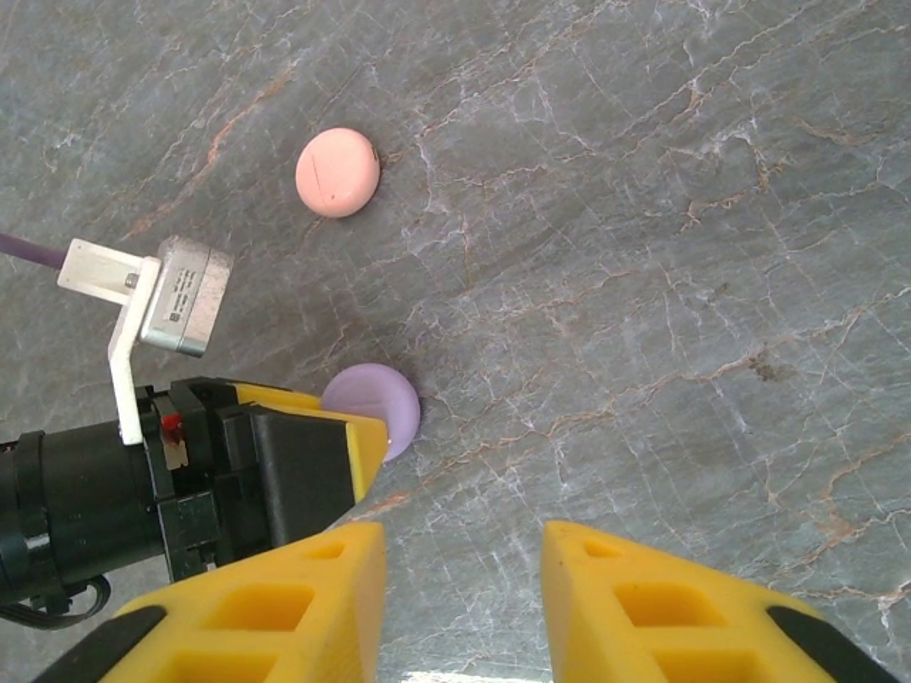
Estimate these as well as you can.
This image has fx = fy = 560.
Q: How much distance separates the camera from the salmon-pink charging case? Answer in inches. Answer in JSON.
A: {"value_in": 11.7}
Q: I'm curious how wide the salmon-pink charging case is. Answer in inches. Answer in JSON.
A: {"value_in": 1.9}
